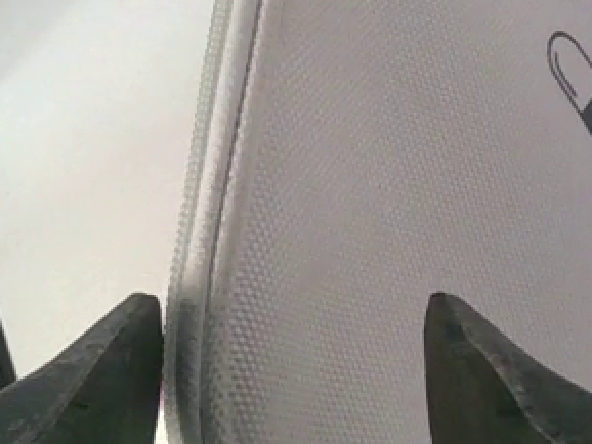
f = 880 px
In camera coordinates, the spot at (x=1, y=117) has a depth of 604 mm.
In camera coordinates, the spot at (x=306, y=181) has a depth of 154 mm.
In camera coordinates, the spot at (x=316, y=1) has a depth of 165 mm.
In camera coordinates, the spot at (x=134, y=215) has a depth of 527 mm.
In camera coordinates, the spot at (x=574, y=420) has a depth of 91 mm.
In camera coordinates, the spot at (x=468, y=136) has a depth of 195 mm.
The z-distance from the camera to the spot at (x=459, y=58) is 197 mm.
